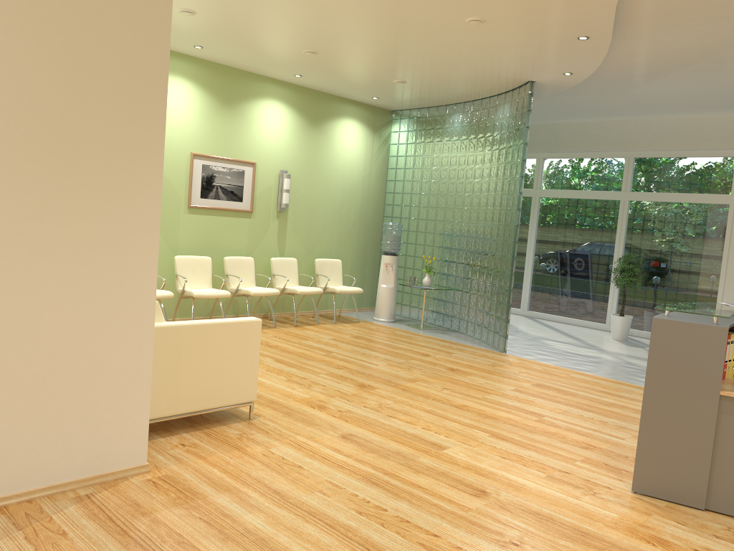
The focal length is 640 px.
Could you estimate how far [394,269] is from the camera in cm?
966

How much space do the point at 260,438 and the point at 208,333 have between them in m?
0.79

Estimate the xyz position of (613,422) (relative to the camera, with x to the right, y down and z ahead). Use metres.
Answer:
(2.07, 1.23, 5.33)

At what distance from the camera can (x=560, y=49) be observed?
20.7 ft

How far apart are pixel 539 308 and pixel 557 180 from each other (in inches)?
91.4

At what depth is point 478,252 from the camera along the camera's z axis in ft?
29.2

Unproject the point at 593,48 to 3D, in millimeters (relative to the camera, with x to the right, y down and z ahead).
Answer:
(2198, -2205, 6178)

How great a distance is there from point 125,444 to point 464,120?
7.22 metres

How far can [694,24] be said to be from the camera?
18.7ft

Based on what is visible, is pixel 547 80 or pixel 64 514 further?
pixel 547 80

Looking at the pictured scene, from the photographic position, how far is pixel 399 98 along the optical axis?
9.47 m

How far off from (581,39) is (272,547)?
517 centimetres

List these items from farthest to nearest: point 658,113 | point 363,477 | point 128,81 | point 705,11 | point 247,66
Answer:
point 658,113, point 247,66, point 705,11, point 363,477, point 128,81

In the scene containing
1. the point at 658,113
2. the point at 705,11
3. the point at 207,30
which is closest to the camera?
the point at 705,11

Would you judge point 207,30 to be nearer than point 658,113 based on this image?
Yes

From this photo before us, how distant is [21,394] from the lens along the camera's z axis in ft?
10.0

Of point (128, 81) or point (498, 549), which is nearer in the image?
point (498, 549)

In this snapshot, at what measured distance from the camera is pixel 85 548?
2.74 m

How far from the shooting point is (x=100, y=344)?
3299 millimetres

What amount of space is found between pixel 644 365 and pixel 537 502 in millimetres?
5014

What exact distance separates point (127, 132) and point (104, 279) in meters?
0.77

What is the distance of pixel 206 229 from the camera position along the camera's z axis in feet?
27.3

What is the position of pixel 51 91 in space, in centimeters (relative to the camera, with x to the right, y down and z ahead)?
(-148, -86, 299)
